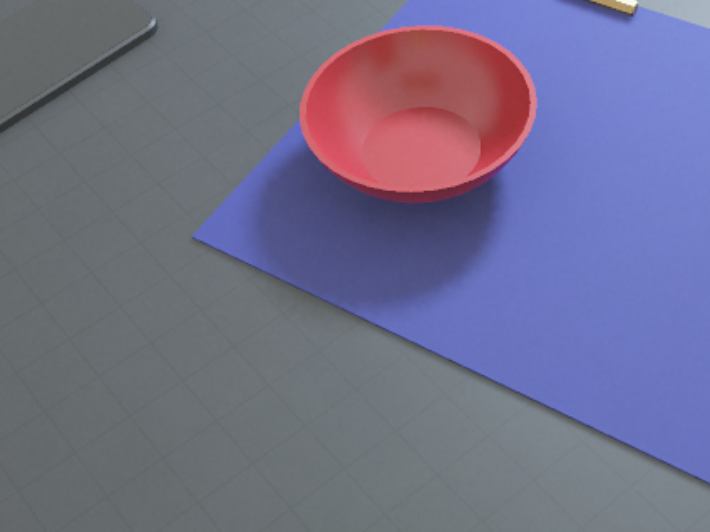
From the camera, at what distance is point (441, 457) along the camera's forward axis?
1.563ft

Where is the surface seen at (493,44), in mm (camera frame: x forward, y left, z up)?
(576, -69, 110)

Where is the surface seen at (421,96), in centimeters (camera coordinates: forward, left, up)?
(59.8, -3.4, 8.8)

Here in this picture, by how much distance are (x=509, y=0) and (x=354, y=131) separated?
13.4cm

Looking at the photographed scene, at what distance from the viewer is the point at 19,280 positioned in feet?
1.837

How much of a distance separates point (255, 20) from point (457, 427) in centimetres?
29.1

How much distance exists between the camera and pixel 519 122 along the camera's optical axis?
556 millimetres

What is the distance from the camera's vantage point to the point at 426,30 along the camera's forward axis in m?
0.589

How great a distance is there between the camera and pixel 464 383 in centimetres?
49.7

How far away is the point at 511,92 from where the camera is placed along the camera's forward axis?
1.870ft

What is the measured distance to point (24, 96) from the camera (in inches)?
24.81

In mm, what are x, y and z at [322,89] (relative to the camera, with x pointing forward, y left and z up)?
(577, 16, 88)

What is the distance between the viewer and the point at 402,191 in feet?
1.710

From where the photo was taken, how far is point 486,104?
1.913ft
